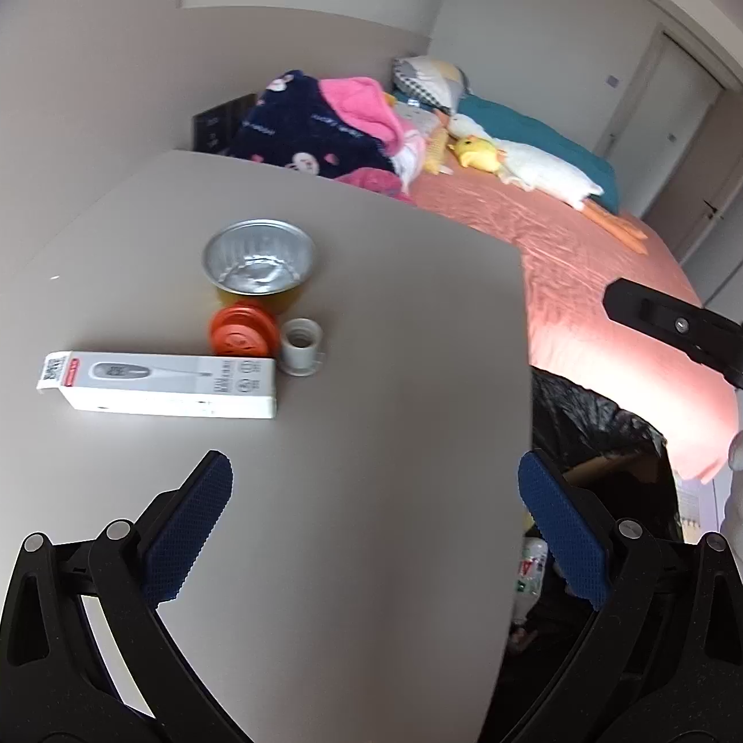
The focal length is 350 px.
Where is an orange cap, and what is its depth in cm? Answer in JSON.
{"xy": [242, 336], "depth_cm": 19.1}
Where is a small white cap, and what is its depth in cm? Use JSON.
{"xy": [302, 346], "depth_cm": 22.3}
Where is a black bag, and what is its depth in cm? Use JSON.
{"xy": [594, 418], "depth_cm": 41.4}
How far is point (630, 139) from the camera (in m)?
2.55
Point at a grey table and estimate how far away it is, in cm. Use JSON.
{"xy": [388, 458], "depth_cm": 20.9}
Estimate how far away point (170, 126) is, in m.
0.33
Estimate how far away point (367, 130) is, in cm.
46.6
